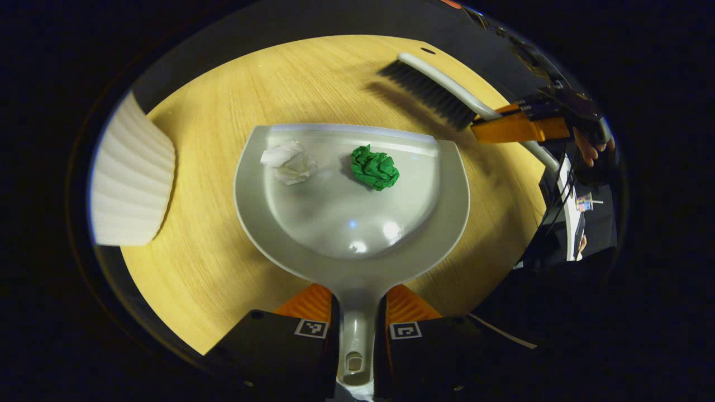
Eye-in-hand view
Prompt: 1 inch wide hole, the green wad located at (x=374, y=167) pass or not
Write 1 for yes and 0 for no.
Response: 0

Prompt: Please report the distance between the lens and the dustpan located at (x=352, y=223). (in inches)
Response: Roughly 6.2 inches.

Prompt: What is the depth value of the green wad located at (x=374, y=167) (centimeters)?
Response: Approximately 14.9 centimeters.

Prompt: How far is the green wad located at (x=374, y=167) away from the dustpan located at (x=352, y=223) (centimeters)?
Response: roughly 5.9 centimeters

